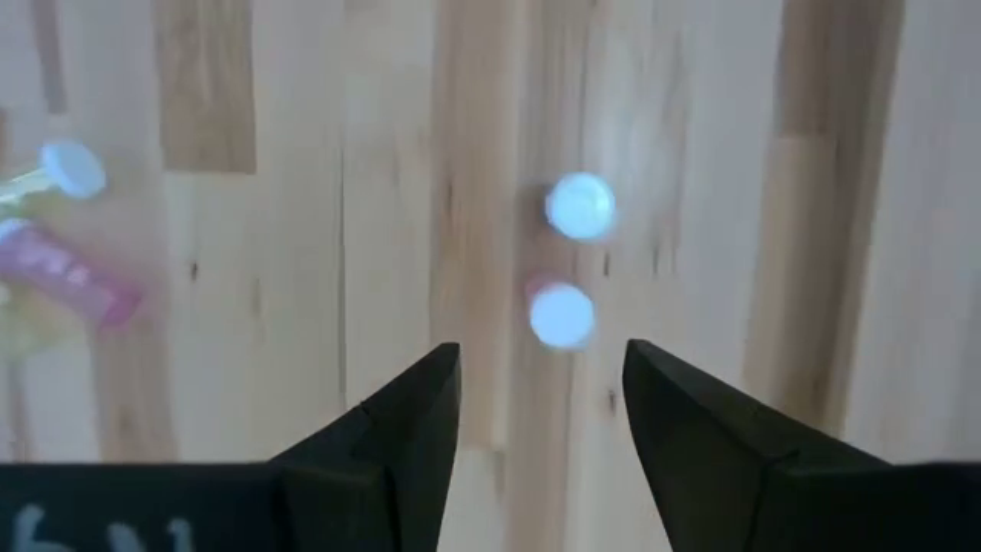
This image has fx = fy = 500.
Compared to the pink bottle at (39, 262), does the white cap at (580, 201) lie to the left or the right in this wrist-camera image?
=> right
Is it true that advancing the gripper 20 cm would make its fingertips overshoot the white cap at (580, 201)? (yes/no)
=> yes
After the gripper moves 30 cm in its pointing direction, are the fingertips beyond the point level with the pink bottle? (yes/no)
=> yes
